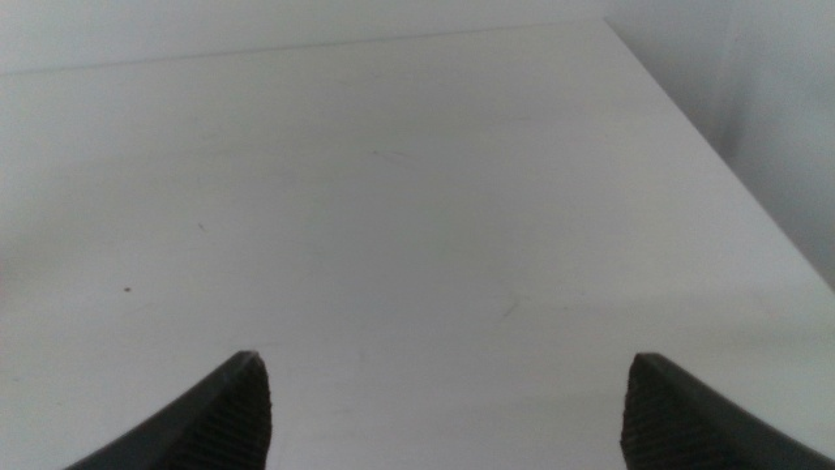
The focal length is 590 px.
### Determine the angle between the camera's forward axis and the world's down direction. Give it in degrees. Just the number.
51

